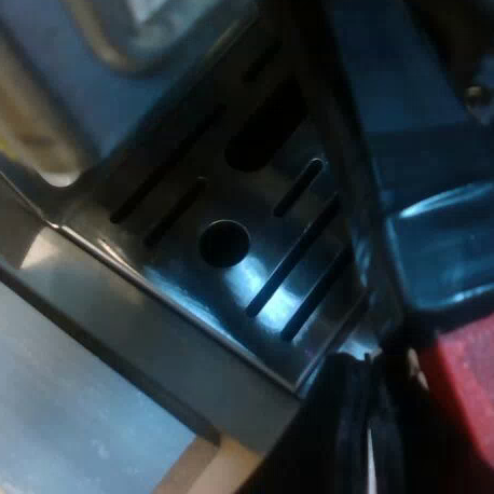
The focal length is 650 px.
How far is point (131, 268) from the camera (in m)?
0.242
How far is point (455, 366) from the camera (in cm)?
8.6
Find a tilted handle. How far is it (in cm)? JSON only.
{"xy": [443, 181], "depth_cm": 9.6}
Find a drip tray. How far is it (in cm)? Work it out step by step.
Location: (221, 247)
Edge pixels: (159, 125), (358, 304)
Size in the image = sqrt((358 - 159)**2 + (304 - 125)**2) = 268 px
Physical size ~ 10.9 cm
Depth = focal length * physical size / size in the image = 650 * 10.9 / 268 = 26.4 cm
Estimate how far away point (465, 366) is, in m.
0.086
